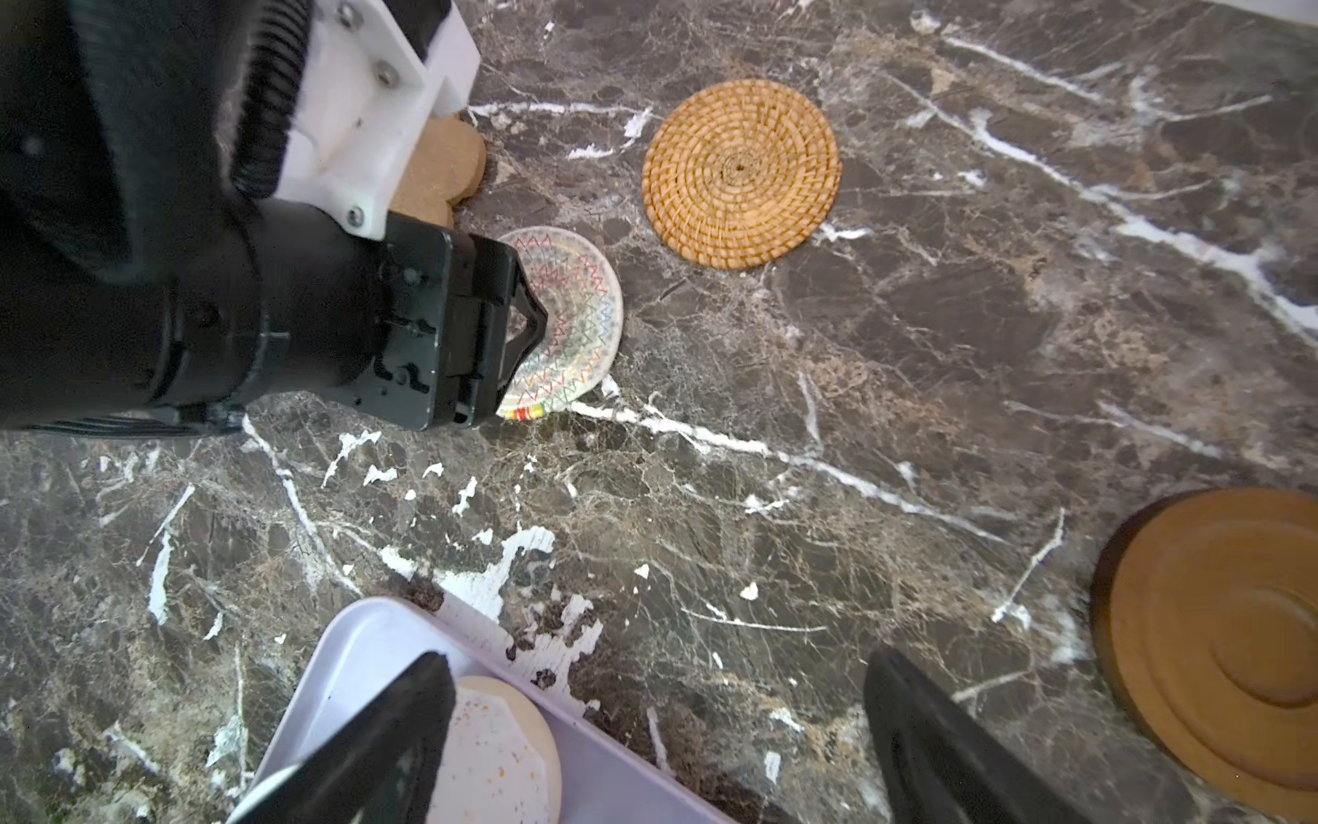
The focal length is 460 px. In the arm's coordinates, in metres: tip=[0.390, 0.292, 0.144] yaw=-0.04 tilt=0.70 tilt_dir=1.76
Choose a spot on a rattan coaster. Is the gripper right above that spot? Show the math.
Rattan coaster: pixel (743, 167)
Where the gripper would land: (703, 585)
Gap right in the image ≈ 0.029 m
Gap up in the image ≈ 0.205 m
Image right, in the arm's axes = (cos(yaw), sin(yaw)) = (cos(-0.04), sin(-0.04)) = (0.999, -0.040)
Image up, in the arm's axes = (-sin(yaw), cos(yaw)) = (0.040, 0.999)
Move = gap right × image right + gap up × image up = 0.029 × (0.999, -0.040) + 0.205 × (0.040, 0.999) = (0.037, 0.204) m
New position = tip + move = (0.390, 0.292) + (0.037, 0.204) = (0.427, 0.496) m
Distance to move = √(0.037² + 0.204²) = 0.207 m
Lined up (within 0.02 m)? 0.207 ≥ 0.02, so no
